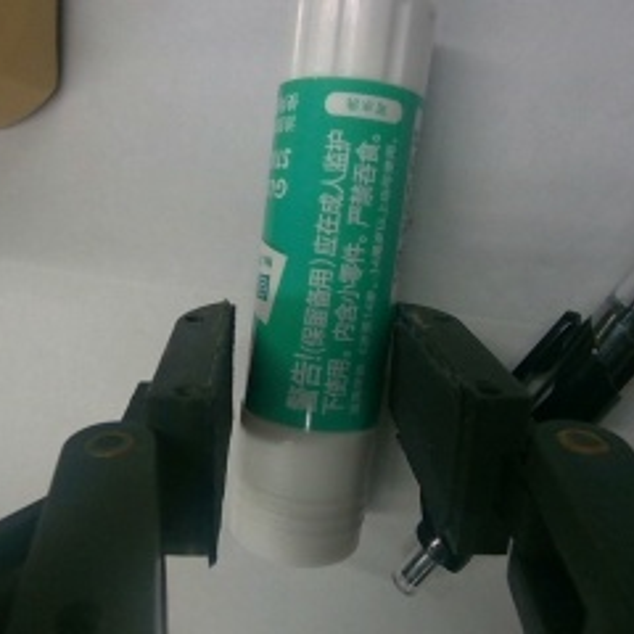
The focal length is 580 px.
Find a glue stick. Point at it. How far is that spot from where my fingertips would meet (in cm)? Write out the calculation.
Where the fingertips would meet: at (308, 349), depth ~ 11.2 cm
Glue stick: at (352, 93), depth ~ 7.4 cm
Ahead = object depth - fingertip depth = 7.4 - 11.2 = -3.8 cm
Right of the fingertips ~ 0.3 cm
Down from the fingertips ~ -3.5 cm
Straight-line distance = sqrt(ahead**2 + right**2 + down**2) = sqrt((-3.8)**2 + 0.3**2 + (-3.5)**2) = 5.2 cm
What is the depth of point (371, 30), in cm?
7.3
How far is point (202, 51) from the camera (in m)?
0.125
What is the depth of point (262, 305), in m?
0.083
